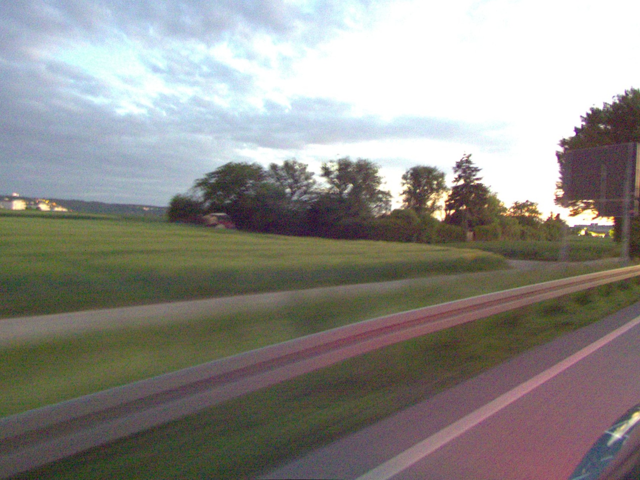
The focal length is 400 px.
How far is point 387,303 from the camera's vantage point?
36.0ft

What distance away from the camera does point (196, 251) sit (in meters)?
18.4

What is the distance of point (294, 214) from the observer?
52.2 metres

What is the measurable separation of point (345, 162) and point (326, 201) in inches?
221

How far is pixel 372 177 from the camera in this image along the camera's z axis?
50.0m

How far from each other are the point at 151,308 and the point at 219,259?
633 centimetres

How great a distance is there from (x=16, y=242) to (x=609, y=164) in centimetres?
2565

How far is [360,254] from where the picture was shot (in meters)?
23.0

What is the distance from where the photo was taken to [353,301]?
11.0m

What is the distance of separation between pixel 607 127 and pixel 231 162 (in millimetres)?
44168

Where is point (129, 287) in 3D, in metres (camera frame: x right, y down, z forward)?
(-5.70, 1.35, 11.62)

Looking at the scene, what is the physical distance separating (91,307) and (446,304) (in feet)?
29.2

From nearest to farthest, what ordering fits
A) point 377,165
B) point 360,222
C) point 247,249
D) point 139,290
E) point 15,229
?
point 139,290, point 247,249, point 15,229, point 360,222, point 377,165

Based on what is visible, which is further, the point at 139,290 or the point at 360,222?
the point at 360,222

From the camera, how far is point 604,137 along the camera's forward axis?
27868 millimetres

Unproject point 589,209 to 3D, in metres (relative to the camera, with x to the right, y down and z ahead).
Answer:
(21.72, -2.37, 33.33)

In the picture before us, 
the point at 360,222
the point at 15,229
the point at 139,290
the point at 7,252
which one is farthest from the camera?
the point at 360,222

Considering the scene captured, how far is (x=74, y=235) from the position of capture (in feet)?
79.0

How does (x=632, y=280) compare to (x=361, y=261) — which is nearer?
(x=632, y=280)

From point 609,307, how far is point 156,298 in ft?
36.7

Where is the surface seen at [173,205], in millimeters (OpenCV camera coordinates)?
(-21659, -4947, 57695)

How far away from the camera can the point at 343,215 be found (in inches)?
2010

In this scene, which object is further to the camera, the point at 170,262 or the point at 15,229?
the point at 15,229
